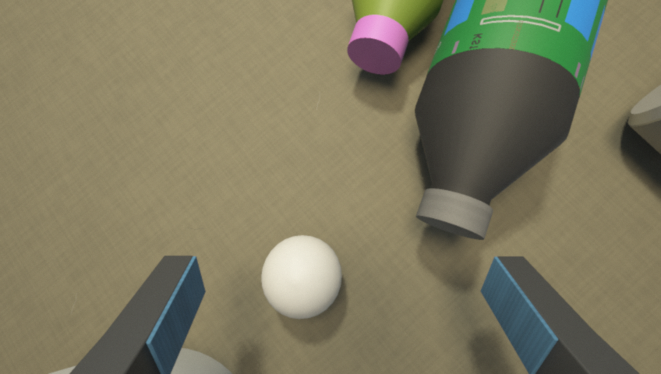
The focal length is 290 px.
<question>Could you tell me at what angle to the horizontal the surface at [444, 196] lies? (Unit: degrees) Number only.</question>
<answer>36</answer>
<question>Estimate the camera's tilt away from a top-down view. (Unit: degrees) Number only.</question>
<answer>10</answer>
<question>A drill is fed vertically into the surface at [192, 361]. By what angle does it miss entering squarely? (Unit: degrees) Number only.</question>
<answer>77</answer>
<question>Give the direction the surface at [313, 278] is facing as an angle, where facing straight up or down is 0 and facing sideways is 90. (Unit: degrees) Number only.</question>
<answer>24</answer>
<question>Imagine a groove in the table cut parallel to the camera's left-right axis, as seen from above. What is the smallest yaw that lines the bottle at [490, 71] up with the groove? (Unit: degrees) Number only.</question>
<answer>68</answer>
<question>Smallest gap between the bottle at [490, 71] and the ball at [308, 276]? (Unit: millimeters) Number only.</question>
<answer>43</answer>
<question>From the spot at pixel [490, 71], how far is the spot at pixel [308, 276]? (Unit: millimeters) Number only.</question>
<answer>111</answer>
